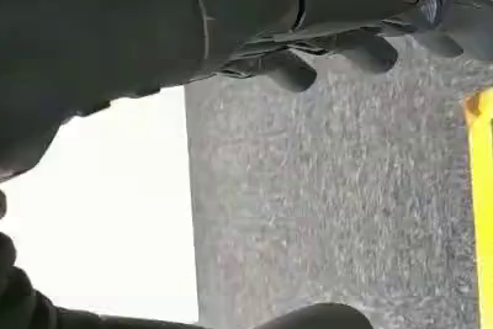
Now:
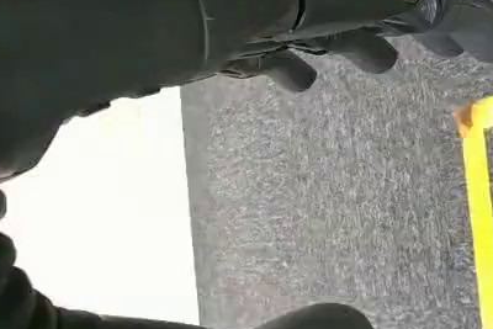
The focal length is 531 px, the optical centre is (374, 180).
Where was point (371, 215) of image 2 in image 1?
[373, 199]
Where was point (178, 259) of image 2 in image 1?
[177, 233]
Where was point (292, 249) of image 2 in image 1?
[292, 229]
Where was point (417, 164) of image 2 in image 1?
[421, 150]
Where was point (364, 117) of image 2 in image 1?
[369, 100]
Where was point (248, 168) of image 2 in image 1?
[250, 144]
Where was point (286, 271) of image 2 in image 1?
[285, 250]
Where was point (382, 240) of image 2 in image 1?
[383, 225]
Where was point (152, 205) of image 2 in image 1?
[152, 178]
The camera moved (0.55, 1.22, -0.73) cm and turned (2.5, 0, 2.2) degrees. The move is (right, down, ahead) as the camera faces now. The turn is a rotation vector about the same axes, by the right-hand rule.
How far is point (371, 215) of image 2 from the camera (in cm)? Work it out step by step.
Match in image 1: (373, 199)
Lens distortion: small
Without the rotation = (373, 199) rotated by (-2.5, 0, -2.2) degrees = (374, 222)
Disparity in y = 222 - 215 = 7 px, too small to triangulate
Estimated depth ≈ 96.0 cm
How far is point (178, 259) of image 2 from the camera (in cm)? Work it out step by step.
Match in image 1: (177, 233)
Lens distortion: small
Without the rotation = (177, 233) rotated by (-2.5, 0, -2.2) degrees = (179, 264)
Disparity in y = 264 - 259 = 5 px, too small to triangulate
Estimated depth ≈ 168.6 cm
